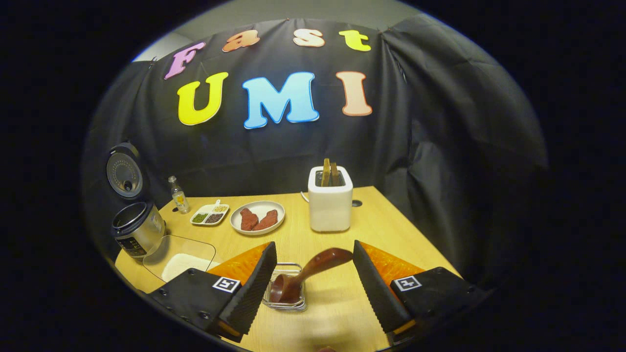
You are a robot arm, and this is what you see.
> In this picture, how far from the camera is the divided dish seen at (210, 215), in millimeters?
518 mm
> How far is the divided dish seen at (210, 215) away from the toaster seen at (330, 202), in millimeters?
488 mm
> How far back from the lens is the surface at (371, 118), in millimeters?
717 mm
